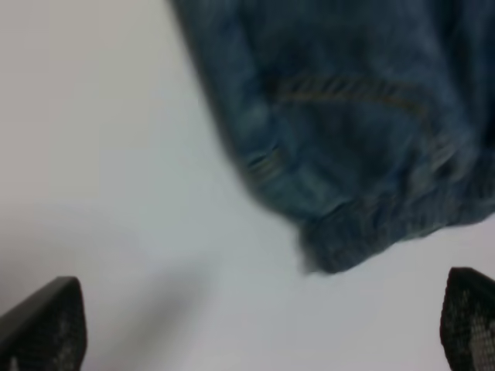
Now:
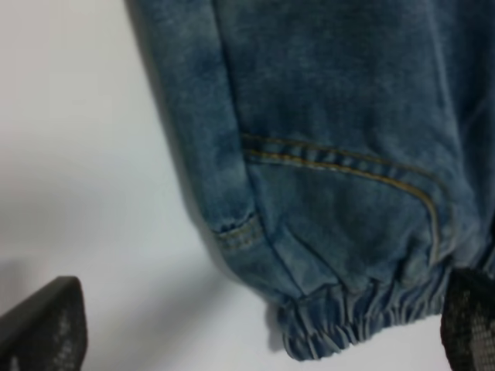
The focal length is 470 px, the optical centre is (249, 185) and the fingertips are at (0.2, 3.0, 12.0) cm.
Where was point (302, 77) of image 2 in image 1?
[302, 21]
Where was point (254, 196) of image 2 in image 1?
[277, 131]
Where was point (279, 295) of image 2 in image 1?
[306, 217]
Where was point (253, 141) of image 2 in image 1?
[270, 84]
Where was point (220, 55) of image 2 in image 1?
[237, 16]
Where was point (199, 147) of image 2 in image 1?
[229, 93]
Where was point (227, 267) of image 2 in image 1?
[262, 198]
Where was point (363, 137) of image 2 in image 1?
[358, 63]
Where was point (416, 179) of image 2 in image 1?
[405, 94]
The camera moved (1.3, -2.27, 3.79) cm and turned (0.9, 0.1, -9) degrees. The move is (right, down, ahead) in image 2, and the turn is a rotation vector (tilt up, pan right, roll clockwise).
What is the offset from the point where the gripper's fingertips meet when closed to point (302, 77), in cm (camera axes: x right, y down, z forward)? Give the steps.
In image 1: (302, 21)
Lens distortion: small
Without the rotation = (302, 21) rotated by (-0.9, -0.1, 9) degrees = (325, 39)
Parallax in y = 39 - 77 = -38 px
Pixels from centre = 39 - 185 = -146 px
Depth = (focal length · move down - pixels from centre · move ahead) / parallax = (470 · (-2.27) - (-146) · 3.79) / (-38) = (-1066.9 - (-553.34)) / (-38) = -513.56 / (-38) = 13.5 cm
Right of the camera = (x - centre x) · depth / focal length = (302 - 249) · 13.5 / 470 = 1.5 cm
Down from the camera = (y - centre y) · depth / focal length = (77 - 185) · 13.5 / 470 = -3.1 cm
Offset = (right, down, depth) - fingertips = (1.5, -3.1, 13.5) - (0.2, 3.0, 12.0) = (1.3, -6.1, 1.5) cm
Between the fingers? no
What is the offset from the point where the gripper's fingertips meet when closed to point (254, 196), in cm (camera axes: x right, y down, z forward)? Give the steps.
In image 1: (277, 131)
Lens distortion: small
Without the rotation = (277, 131) rotated by (-0.9, -0.1, 9) degrees = (284, 143)
Parallax in y = 143 - 196 = -53 px
Pixels from centre = 143 - 185 = -42 px
Depth = (focal length · move down - pixels from centre · move ahead) / parallax = (470 · (-2.27) - (-42) · 3.79) / (-53) = (-1066.9 - (-159.18)) / (-53) = -907.72 / (-53) = 17.1 cm
Right of the camera = (x - centre x) · depth / focal length = (254 - 249) · 17.1 / 470 = 0.2 cm
Down from the camera = (y - centre y) · depth / focal length = (196 - 185) · 17.1 / 470 = 0.4 cm
Offset = (right, down, depth) - fingertips = (0.2, 0.4, 17.1) - (0.2, 3.0, 12.0) = (0.0, -2.6, 5.1) cm
Between the fingers? no
